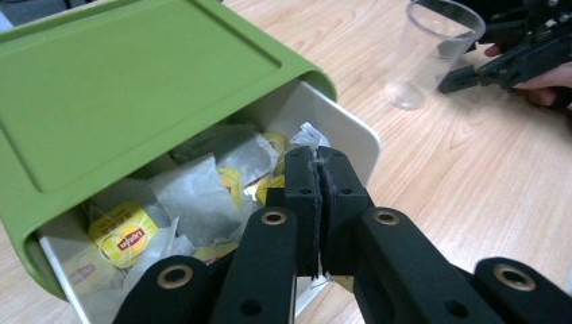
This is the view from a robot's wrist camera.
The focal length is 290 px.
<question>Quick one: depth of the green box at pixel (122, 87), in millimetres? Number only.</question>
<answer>139</answer>
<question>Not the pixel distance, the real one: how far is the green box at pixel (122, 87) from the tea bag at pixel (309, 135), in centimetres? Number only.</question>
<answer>9.3</answer>
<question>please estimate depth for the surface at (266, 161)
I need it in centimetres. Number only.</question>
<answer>19.7</answer>
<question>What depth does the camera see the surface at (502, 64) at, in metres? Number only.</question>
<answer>0.294</answer>
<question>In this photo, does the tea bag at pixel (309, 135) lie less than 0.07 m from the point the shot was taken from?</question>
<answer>No.</answer>
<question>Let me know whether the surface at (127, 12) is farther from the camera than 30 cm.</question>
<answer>No.</answer>
